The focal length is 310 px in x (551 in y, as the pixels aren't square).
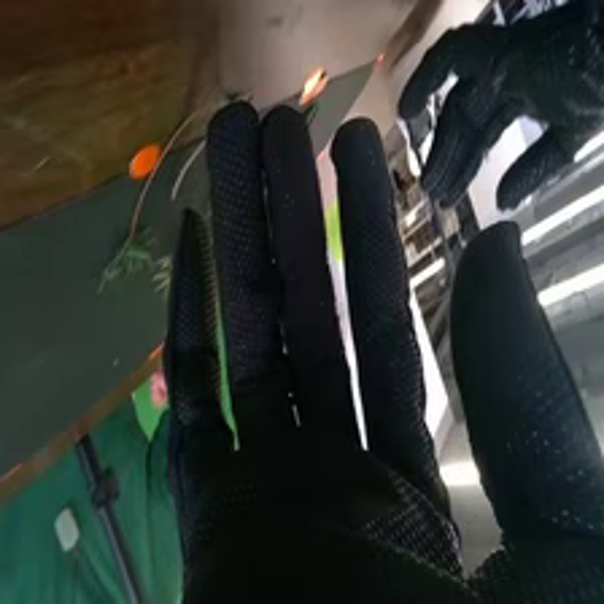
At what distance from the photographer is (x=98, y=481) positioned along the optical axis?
17.83 inches

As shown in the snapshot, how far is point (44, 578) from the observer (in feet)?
2.010
